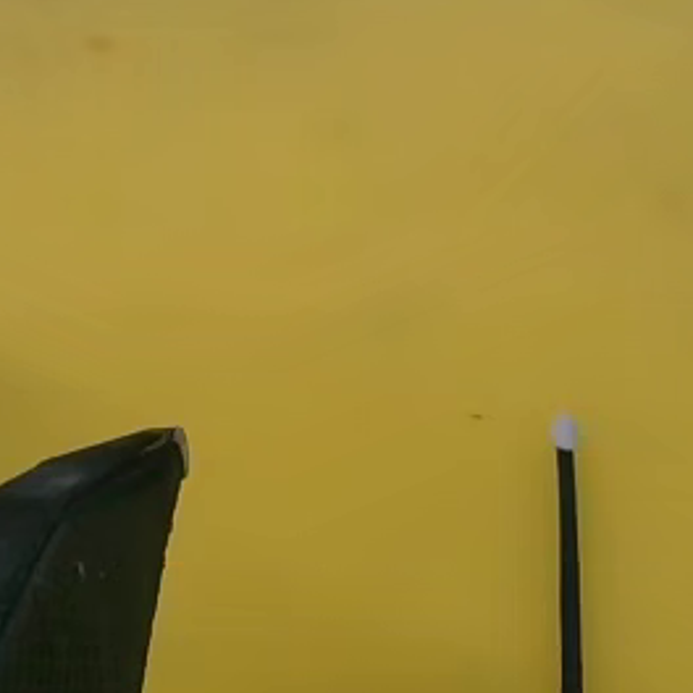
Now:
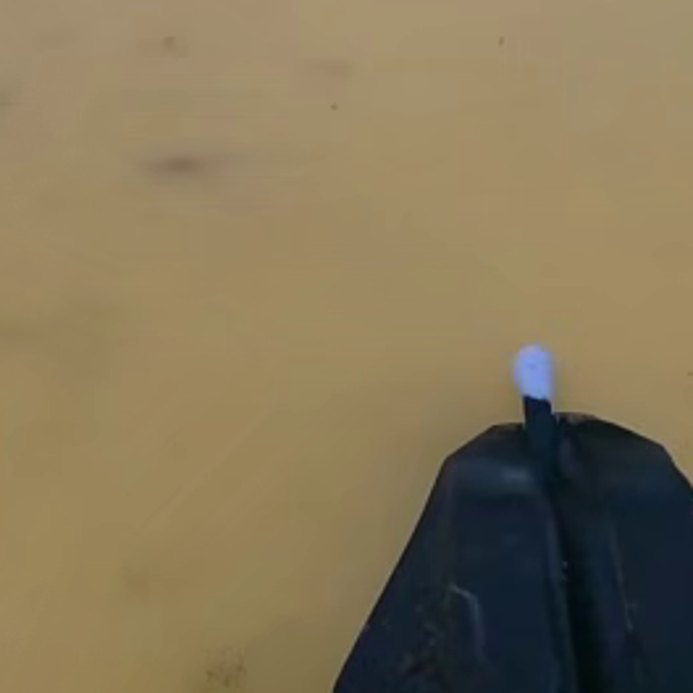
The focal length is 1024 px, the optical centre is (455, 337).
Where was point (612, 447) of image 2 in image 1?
on the gripper
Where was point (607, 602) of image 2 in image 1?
on the gripper
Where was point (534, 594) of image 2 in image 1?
on the gripper
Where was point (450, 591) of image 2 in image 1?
on the gripper
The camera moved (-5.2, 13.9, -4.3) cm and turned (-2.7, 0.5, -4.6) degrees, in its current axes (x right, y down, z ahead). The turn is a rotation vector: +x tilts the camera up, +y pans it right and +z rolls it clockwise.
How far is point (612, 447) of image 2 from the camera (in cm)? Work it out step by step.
Same point in image 1: it moves with the camera, so can't triangulate
Depth ≈ 8.8 cm
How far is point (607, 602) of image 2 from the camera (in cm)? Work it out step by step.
Same point in image 1: it moves with the camera, so can't triangulate
Depth ≈ 7.0 cm
